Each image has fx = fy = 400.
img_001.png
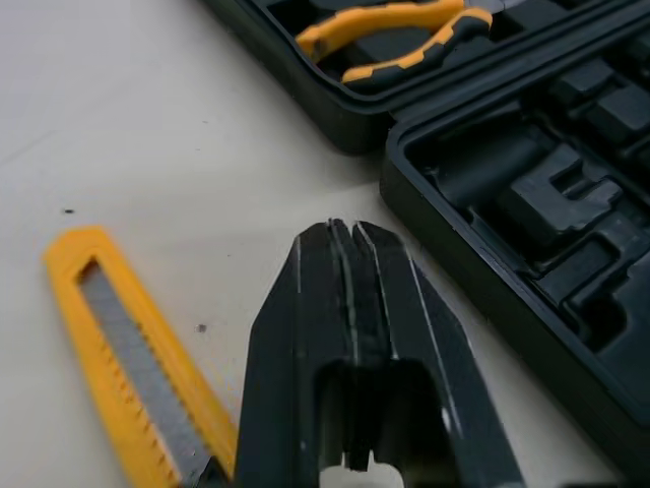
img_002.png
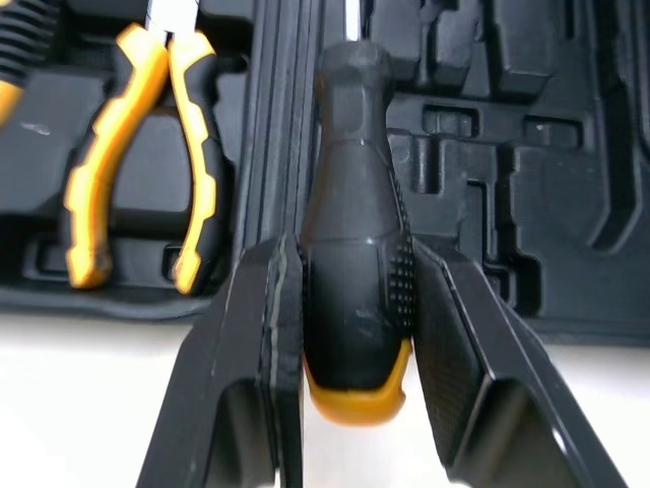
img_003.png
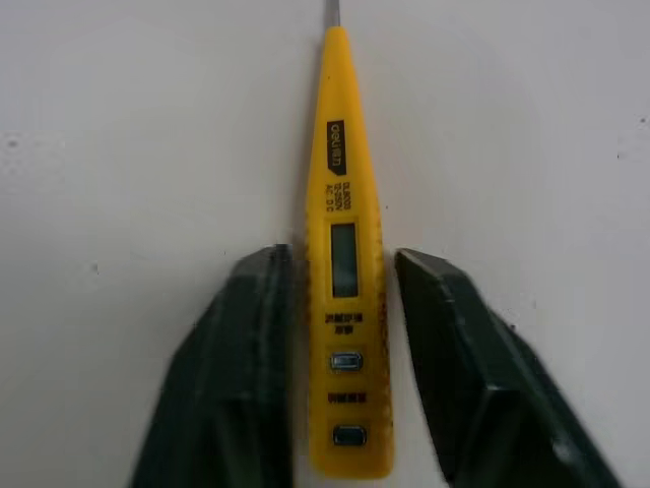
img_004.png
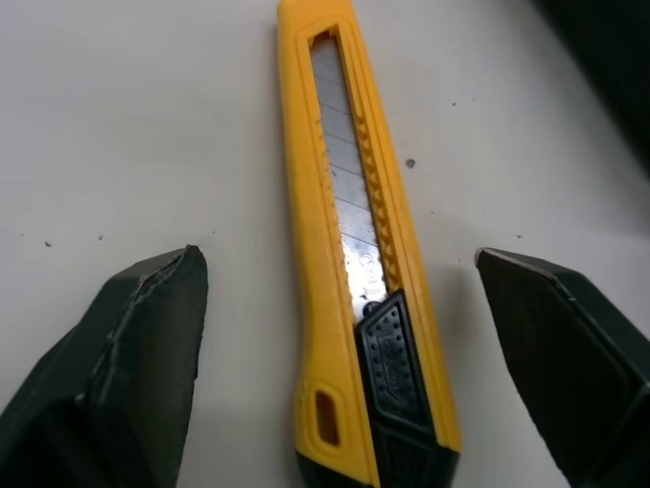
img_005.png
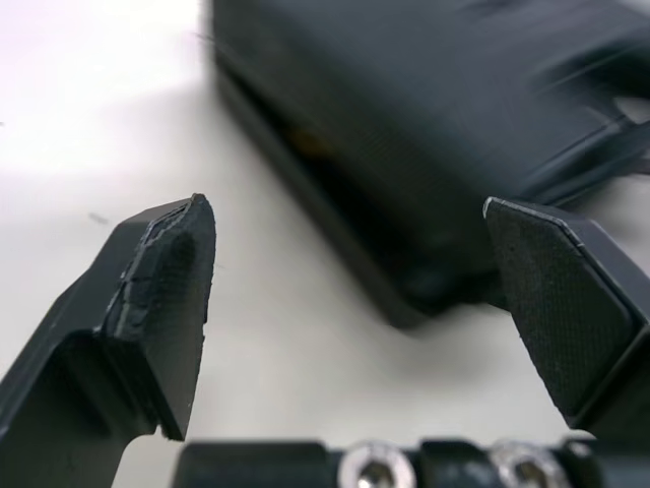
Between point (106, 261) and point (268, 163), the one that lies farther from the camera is point (268, 163).
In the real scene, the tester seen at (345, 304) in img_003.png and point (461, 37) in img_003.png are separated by 8.2cm, point to point.
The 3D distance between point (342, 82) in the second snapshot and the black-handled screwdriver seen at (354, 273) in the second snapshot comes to 5.3cm.
